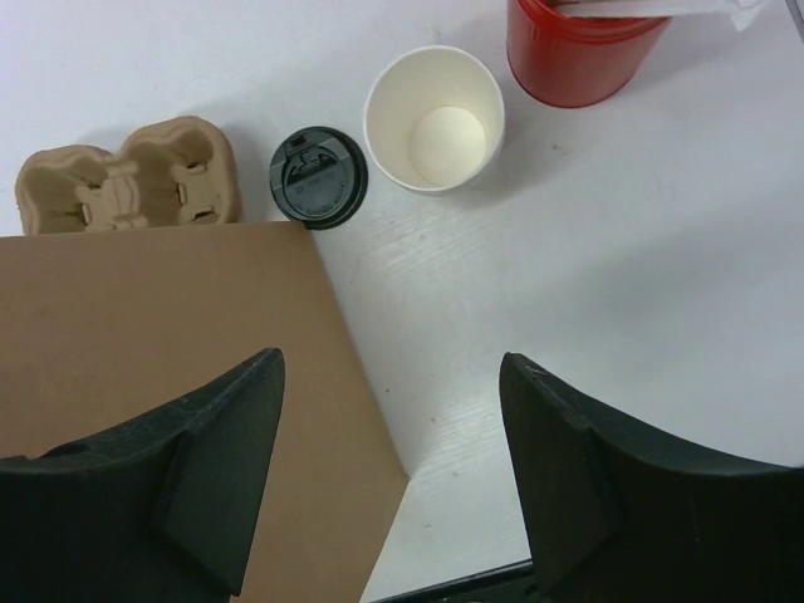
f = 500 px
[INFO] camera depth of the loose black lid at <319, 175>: 42.7 centimeters
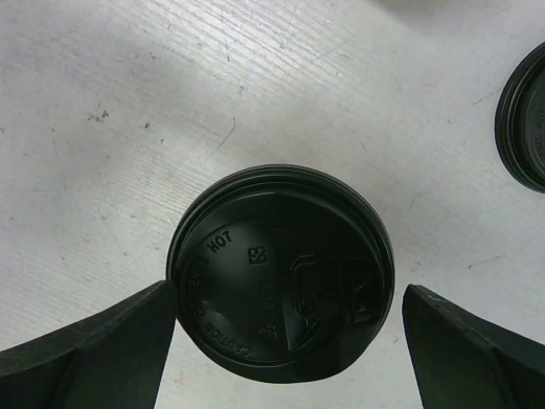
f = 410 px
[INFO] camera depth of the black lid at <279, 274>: 14.8 centimeters
